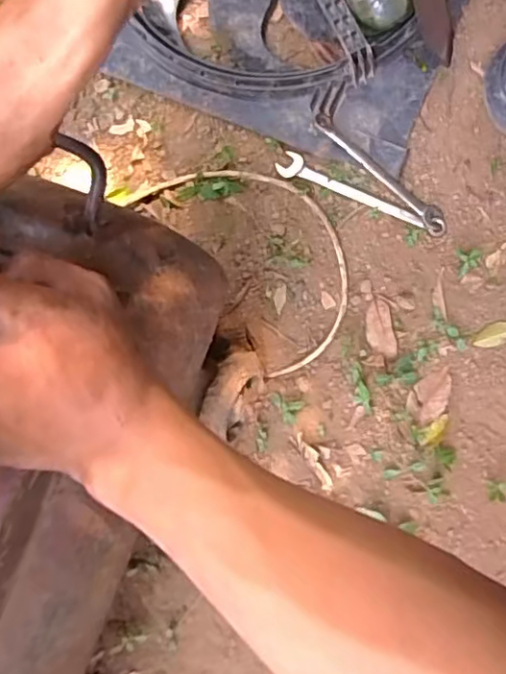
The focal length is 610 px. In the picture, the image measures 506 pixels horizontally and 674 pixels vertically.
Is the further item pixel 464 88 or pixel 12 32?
pixel 464 88

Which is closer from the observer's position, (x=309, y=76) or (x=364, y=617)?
(x=364, y=617)

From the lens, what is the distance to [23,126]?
252 mm

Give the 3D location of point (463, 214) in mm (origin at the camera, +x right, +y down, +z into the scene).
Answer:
(215, -125, 594)

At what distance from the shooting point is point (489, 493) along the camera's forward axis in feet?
1.94

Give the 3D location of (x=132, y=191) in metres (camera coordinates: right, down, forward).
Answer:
(-0.125, -0.160, 0.668)

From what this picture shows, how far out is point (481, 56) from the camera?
58.1 cm

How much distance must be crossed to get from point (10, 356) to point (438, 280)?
435 millimetres

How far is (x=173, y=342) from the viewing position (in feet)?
1.42

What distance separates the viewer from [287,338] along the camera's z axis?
639 mm

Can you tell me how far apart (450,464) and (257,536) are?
0.39 m

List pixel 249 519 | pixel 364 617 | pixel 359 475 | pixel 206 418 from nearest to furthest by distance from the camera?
pixel 364 617 → pixel 249 519 → pixel 206 418 → pixel 359 475

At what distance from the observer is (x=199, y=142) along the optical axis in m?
0.66

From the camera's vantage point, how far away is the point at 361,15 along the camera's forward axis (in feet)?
1.77

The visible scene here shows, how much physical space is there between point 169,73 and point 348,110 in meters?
0.20

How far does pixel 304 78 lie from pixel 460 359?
0.32 meters

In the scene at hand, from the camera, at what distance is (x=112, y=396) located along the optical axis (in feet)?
1.04

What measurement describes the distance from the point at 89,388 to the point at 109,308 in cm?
3.8

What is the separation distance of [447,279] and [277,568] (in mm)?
418

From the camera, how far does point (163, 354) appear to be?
43.0 cm

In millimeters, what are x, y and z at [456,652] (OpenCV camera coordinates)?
(66, 96, 213)

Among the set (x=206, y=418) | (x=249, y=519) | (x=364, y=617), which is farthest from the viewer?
(x=206, y=418)
